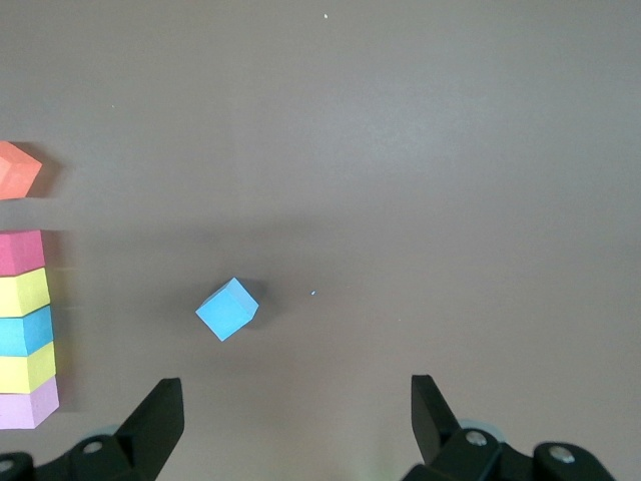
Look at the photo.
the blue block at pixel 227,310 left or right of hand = left
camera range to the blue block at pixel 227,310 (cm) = 56.4
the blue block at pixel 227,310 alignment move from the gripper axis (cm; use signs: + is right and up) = (-12.4, -8.5)
